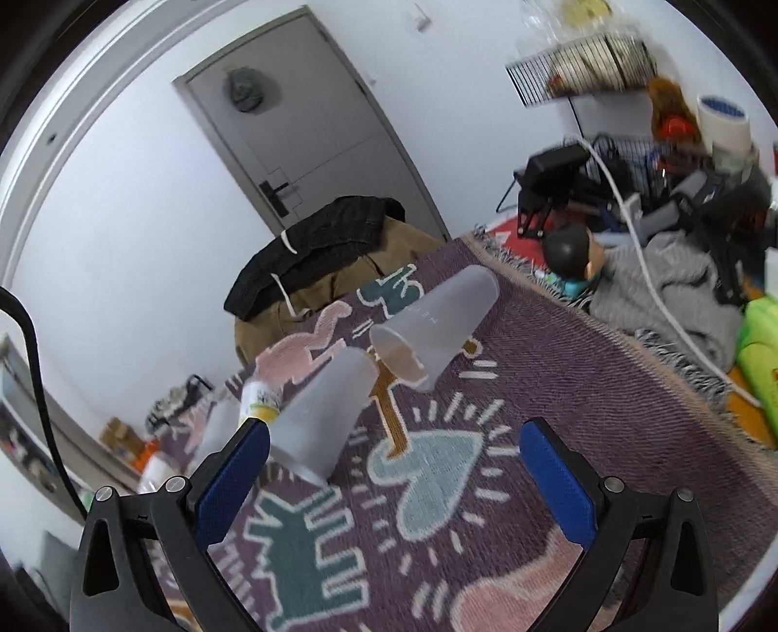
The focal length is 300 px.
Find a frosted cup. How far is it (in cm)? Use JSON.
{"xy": [417, 343], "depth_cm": 26.4}
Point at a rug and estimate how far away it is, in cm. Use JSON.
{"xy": [431, 527], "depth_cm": 19.7}
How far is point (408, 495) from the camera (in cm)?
22.8
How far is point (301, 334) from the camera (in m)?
0.491
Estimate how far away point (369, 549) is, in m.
0.203
